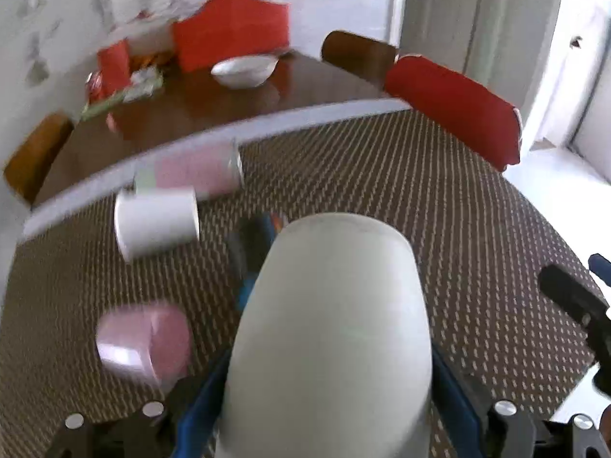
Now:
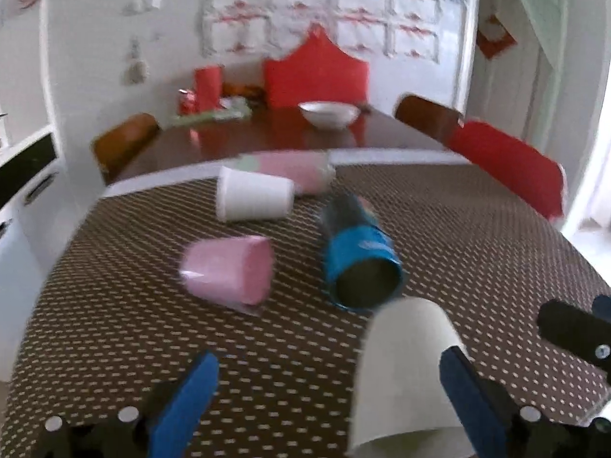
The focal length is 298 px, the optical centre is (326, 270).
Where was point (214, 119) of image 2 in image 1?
[123, 102]
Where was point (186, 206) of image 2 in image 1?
[96, 239]
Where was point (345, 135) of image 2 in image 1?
[267, 89]
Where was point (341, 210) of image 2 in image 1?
[248, 246]
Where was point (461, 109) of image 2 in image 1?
[396, 41]
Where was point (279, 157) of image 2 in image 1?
[178, 162]
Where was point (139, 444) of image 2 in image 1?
on the gripper
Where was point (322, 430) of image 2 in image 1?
out of view
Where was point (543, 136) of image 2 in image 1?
[488, 58]
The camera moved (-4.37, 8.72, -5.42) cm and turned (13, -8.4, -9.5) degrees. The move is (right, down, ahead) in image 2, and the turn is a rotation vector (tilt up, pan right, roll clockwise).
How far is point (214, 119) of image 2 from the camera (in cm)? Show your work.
Match in image 1: (123, 102)
Lens distortion: too large to triangulate
Depth ≈ 91.1 cm
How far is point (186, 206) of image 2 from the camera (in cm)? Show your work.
Match in image 1: (96, 239)
Lens distortion: too large to triangulate
Depth ≈ 42.2 cm
